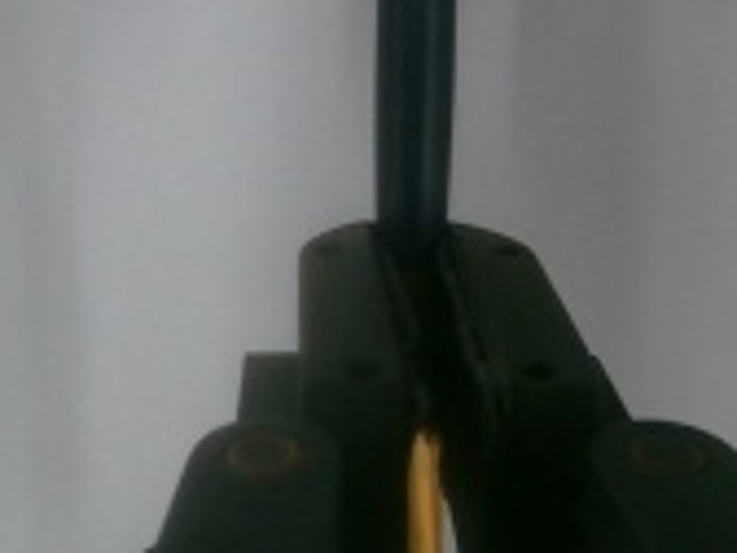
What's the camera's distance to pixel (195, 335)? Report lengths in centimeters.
approx. 18.3 centimeters
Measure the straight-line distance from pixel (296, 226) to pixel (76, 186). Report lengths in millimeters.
approx. 42 millimeters
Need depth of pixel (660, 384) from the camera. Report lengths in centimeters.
approx. 20.0 centimeters
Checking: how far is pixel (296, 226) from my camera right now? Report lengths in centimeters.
approx. 18.4 centimeters
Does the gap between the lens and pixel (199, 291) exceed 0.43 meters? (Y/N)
N
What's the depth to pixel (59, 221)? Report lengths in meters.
approx. 0.176 meters
